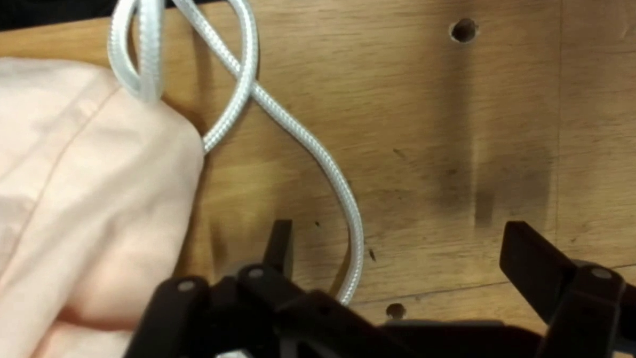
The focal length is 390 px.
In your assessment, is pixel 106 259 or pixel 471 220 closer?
pixel 106 259

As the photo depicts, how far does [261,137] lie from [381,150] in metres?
0.053

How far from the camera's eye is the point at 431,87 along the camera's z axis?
0.551 ft

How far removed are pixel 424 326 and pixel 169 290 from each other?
66mm

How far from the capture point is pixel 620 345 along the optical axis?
11.1 centimetres

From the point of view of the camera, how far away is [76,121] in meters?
0.147

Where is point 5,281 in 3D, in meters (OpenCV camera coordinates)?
(-0.101, 0.033, 0.129)

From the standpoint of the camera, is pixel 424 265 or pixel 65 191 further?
pixel 424 265

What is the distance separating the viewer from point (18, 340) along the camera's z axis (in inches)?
4.89

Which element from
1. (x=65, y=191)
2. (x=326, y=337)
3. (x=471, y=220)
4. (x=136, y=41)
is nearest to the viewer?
(x=326, y=337)

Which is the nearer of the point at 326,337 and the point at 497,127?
the point at 326,337

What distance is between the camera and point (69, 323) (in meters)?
0.140

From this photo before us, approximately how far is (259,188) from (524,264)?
0.366 feet

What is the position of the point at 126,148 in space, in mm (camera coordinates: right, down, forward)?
(-71, -11, 147)

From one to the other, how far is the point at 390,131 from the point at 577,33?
87mm

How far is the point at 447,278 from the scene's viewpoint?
0.621 ft

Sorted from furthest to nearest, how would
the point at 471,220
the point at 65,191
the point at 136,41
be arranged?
1. the point at 471,220
2. the point at 136,41
3. the point at 65,191

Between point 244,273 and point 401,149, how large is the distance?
93 mm

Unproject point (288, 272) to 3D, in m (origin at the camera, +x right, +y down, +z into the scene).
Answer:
(-0.010, 0.033, 0.138)

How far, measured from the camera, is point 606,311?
0.089 m

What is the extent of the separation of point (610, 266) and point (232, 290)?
18.4 centimetres

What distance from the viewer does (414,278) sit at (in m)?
0.189

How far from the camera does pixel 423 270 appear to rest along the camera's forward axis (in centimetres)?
18.8
